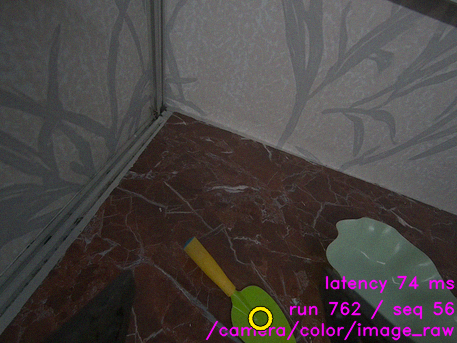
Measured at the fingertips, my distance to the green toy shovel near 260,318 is 267mm.
